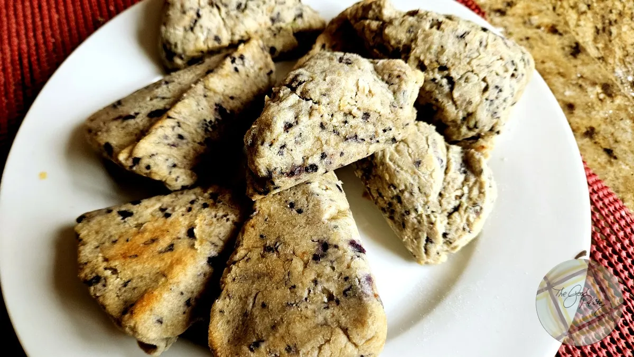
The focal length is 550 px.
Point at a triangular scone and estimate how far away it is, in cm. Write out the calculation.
Location: (329, 118)
Edge pixels: (248, 165), (415, 69)
Span in pixels = sqrt((415 - 248)**2 + (165 - 69)**2) = 193 px
Real span ~ 8.3 cm
Depth = focal length * real span / span in pixels = 550 * 8.3 / 193 = 23.7 cm
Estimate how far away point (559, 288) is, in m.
0.263
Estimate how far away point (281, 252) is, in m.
0.237
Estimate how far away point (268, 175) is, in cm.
23.2
